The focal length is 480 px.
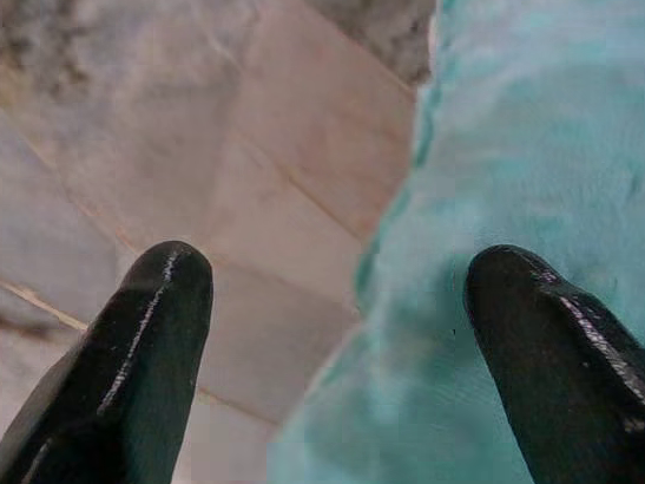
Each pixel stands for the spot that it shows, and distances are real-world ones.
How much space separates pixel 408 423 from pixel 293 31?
2.013 ft

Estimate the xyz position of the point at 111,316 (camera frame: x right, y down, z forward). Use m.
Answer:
(-0.031, 0.011, 0.069)

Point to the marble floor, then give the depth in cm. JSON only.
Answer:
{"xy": [105, 130], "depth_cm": 53.4}

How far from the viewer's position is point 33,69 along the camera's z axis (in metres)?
0.55

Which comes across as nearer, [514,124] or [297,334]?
[514,124]

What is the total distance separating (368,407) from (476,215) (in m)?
0.06

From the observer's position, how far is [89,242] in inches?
19.27

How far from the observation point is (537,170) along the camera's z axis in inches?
4.89

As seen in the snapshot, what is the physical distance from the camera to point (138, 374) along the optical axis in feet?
0.20

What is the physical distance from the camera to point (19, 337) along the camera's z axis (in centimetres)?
45.0

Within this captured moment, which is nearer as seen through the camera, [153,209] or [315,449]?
[315,449]

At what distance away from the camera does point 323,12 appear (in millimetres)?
654

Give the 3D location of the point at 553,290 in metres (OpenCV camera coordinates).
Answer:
(0.038, 0.008, 0.079)

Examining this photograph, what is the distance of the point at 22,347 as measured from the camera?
17.65 inches

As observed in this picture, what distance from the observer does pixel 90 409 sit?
0.06 meters
